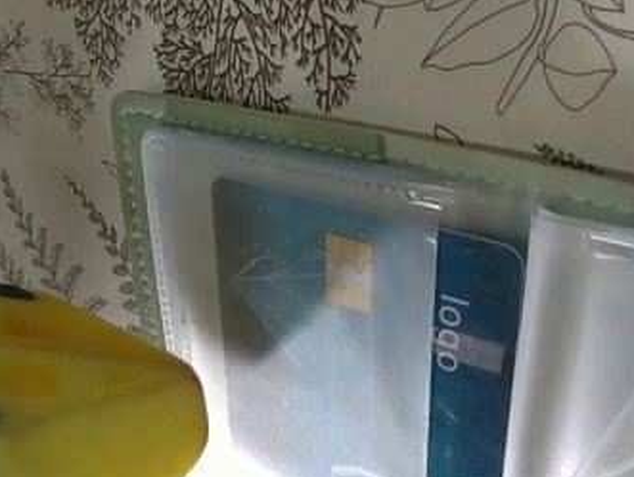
Seen from the camera, pixel (x=60, y=311) lies at a depth of 136 mm.
Judging by eye, pixel (x=322, y=104) is 114 mm from the camera.
In this photo, of the blue credit card near (x=472, y=447) and pixel (x=71, y=16), the one closer to the camera is the blue credit card near (x=472, y=447).
Pixel (x=544, y=393) lies at roughly 99 mm from the camera.
The camera sees pixel (x=439, y=265) at a depth of 105 mm.
